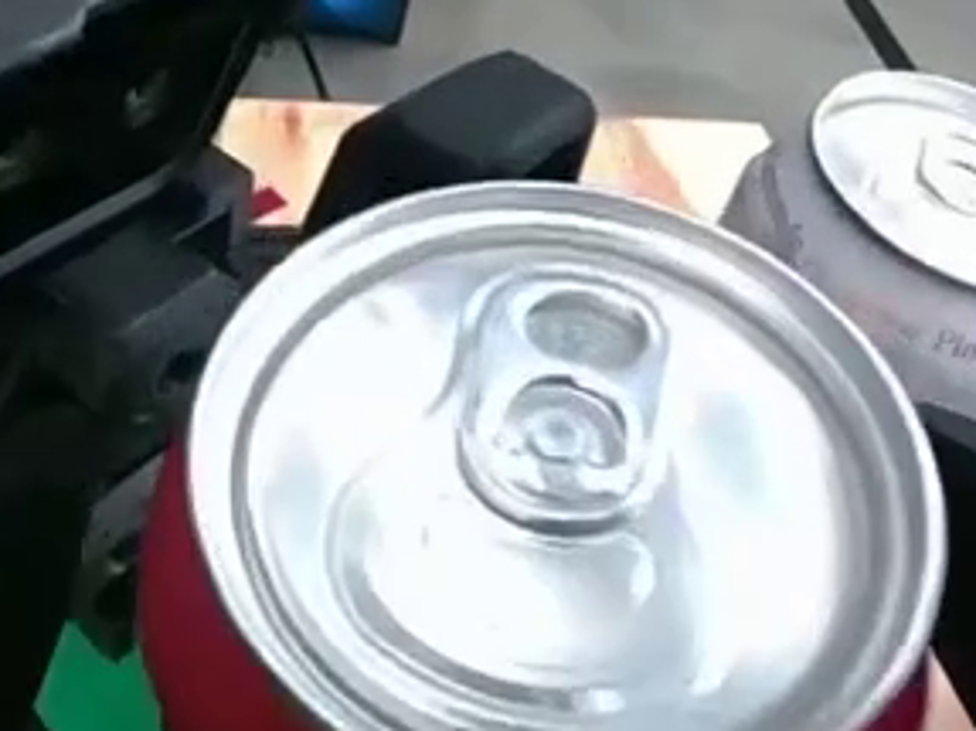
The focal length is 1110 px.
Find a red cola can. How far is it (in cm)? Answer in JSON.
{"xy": [549, 535], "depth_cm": 8.0}
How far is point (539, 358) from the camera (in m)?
0.088
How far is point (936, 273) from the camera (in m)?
0.170
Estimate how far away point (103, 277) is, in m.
0.142
